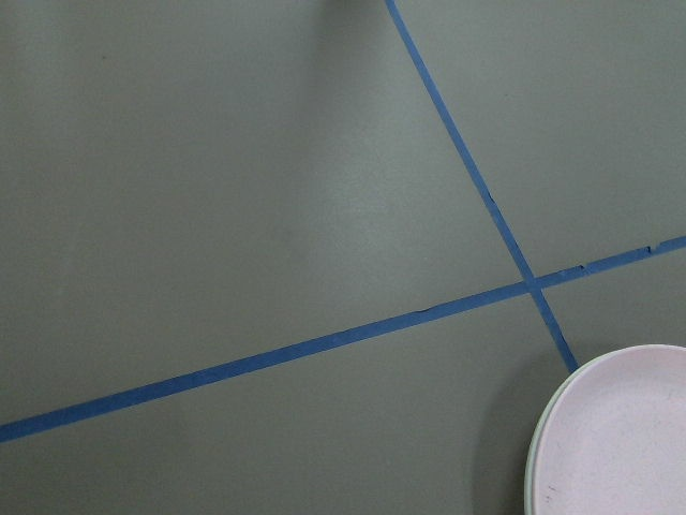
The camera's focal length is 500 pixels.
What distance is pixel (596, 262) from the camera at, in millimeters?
412
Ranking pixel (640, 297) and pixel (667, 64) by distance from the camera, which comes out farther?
pixel (667, 64)
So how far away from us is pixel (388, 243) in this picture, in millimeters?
383
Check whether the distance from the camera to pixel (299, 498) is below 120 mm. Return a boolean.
False
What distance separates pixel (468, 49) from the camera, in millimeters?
490
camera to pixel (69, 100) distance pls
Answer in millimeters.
384
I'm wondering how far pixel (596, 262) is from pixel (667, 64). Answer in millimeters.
286
